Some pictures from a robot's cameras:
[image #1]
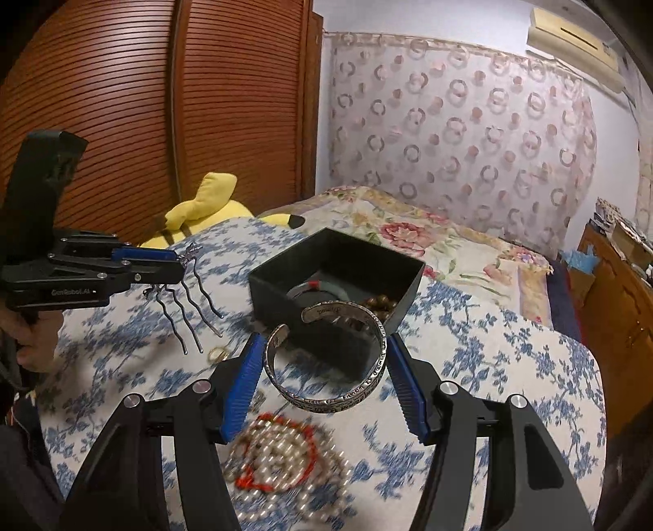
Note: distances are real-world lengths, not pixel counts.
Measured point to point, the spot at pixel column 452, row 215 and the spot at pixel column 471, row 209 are 0.18 metres apart.
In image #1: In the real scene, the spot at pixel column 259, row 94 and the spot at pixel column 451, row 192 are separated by 1.57 metres, point to point.
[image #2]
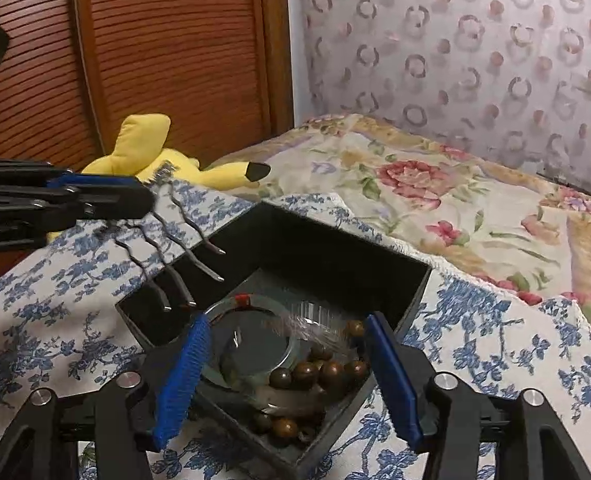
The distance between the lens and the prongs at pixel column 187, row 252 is 0.19 metres.
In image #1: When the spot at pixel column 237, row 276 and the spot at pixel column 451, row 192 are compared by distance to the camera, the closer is the spot at pixel column 237, row 276.
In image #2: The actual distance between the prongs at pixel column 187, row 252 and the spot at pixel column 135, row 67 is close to 0.83 metres.
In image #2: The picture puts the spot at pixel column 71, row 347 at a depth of 0.19 metres.
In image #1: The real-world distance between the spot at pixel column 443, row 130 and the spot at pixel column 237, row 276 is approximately 1.95 metres.
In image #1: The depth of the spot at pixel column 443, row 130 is 1.54 metres.
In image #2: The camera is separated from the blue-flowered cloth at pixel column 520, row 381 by 0.15 metres.
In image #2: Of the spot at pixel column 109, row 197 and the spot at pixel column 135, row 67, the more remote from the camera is the spot at pixel column 135, row 67.
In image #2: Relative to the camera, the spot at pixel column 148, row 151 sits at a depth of 0.59 metres.
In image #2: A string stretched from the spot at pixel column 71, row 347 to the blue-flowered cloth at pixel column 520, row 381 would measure 0.32 metres.
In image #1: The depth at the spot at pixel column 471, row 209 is 1.71 metres.
